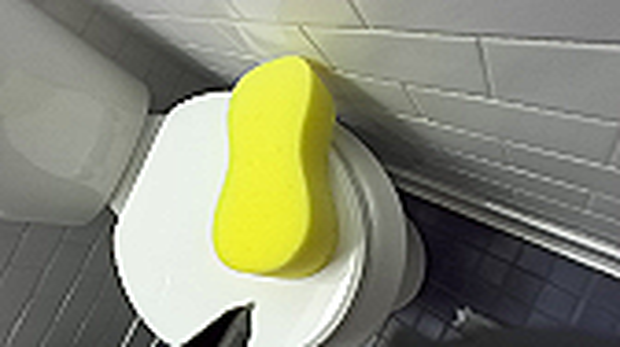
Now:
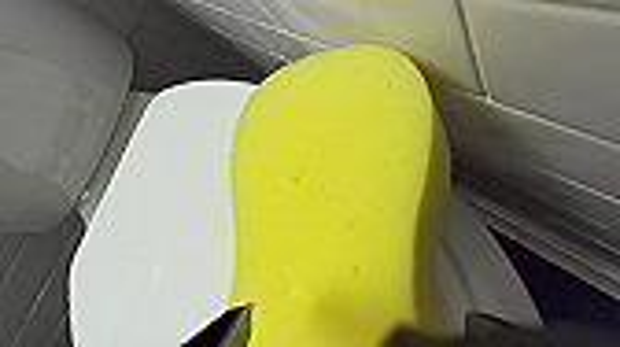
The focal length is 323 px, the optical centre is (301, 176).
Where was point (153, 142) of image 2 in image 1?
[168, 141]
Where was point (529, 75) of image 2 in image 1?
[338, 55]
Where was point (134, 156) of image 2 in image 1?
[155, 153]
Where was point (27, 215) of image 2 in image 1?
[71, 213]
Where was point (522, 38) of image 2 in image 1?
[325, 40]
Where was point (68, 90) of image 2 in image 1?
[104, 117]
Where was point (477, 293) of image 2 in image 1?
[354, 170]
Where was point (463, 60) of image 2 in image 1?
[319, 54]
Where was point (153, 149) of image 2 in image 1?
[169, 145]
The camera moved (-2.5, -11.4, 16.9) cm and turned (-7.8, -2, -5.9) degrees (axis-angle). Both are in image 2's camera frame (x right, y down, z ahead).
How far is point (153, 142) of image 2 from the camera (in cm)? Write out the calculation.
Same point in image 1: (168, 141)
Lens distortion: small
Without the rotation = (168, 141) rotated by (7.8, 2, 5.9) degrees = (184, 83)
Parallax in y = 83 - 142 = -59 px
Pixels from centre = 83 - 176 = -93 px
Depth = (focal length * move down - pixels from centre * move ahead) / parallax = (323 * (-11.4) - (-93) * 16.9) / (-59) = (-3682.2 - (-1571.7)) / (-59) = -2110.5 / (-59) = 35.8 cm
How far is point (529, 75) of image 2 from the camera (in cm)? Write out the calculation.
Same point in image 1: (338, 55)
Lens distortion: small
Without the rotation = (338, 55) rotated by (7.8, 2, 5.9) degrees = (368, 7)
Parallax in x = 368 - 529 = -161 px
Pixels from centre = 368 - 301 = 67 px
Depth = (focal length * move right - pixels from centre * move ahead) / parallax = (323 * (-2.5) - 67 * 16.9) / (-161) = (-807.5 - 1132.3) / (-161) = -1939.8 / (-161) = 12.0 cm
